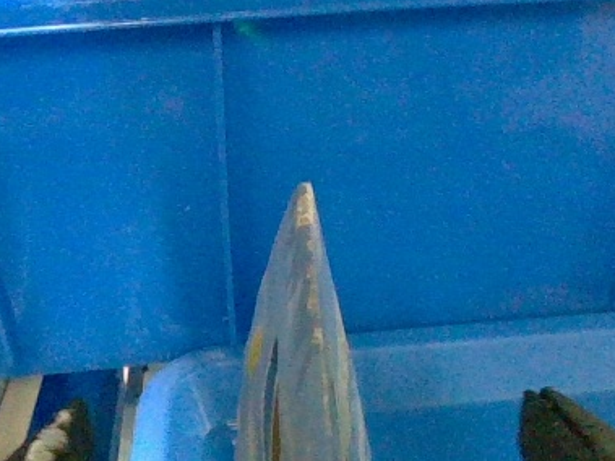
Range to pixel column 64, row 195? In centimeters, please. 24.7 cm
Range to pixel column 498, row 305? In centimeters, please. 31.4 cm
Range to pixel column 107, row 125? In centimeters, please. 23.6 cm
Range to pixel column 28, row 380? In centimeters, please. 29.4 cm
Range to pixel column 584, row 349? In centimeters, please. 31.0 cm
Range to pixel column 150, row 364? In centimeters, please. 31.3 cm
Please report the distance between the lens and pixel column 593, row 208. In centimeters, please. 29.5 cm
